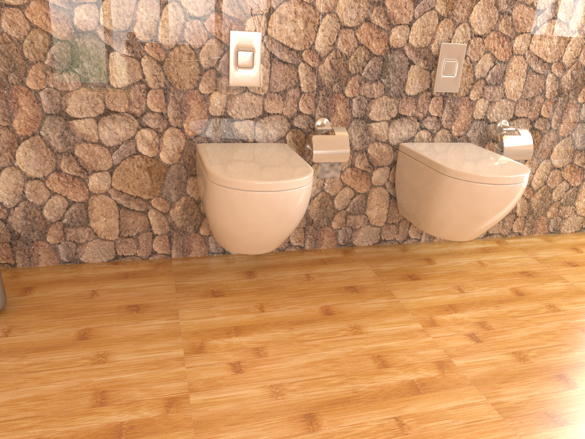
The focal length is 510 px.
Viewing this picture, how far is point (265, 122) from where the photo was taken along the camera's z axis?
80.0 inches

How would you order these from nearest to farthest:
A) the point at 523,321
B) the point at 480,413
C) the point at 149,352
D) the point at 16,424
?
the point at 16,424, the point at 480,413, the point at 149,352, the point at 523,321

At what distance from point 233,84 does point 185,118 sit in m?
0.22

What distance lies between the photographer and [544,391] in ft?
5.00

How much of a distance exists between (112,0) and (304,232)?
118cm

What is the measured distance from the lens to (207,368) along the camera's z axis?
152 centimetres

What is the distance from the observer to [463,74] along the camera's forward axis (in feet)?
7.18

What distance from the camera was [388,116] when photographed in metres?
2.17

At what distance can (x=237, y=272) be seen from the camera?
2.09 metres

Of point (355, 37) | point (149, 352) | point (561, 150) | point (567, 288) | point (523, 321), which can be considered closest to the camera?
point (149, 352)

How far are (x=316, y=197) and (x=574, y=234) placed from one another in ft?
4.94

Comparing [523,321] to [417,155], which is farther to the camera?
[417,155]

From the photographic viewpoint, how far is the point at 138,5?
5.76ft

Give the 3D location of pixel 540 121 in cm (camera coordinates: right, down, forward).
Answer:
(117, -46, 239)

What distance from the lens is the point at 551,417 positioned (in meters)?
1.42

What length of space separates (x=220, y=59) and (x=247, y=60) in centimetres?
10

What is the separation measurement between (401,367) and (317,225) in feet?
2.78

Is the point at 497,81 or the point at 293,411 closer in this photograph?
the point at 293,411

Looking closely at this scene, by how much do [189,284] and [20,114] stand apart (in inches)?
33.9

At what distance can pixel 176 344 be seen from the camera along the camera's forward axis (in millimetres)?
1619

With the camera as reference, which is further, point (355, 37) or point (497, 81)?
point (497, 81)

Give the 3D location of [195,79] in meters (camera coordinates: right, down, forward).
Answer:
(-0.37, -0.53, 1.90)

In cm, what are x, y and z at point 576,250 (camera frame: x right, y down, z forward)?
(142, 16, 254)
